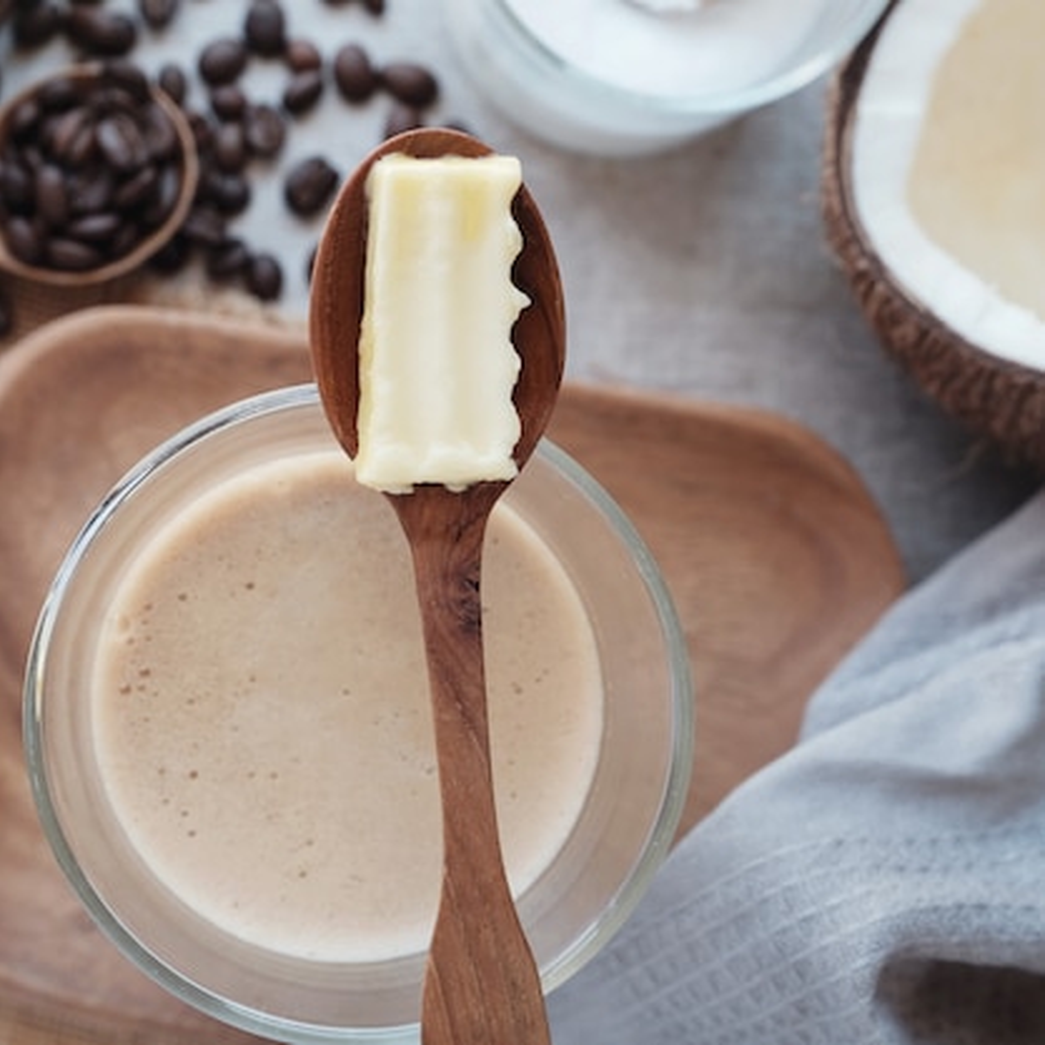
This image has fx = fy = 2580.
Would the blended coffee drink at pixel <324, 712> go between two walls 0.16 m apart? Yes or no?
Yes.
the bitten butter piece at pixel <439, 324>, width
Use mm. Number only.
19
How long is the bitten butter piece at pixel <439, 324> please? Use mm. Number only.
43
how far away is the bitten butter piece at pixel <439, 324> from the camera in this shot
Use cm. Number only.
34.3
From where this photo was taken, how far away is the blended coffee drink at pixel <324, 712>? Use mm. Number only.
387
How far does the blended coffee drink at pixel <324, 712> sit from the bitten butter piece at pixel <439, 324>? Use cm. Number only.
7.2
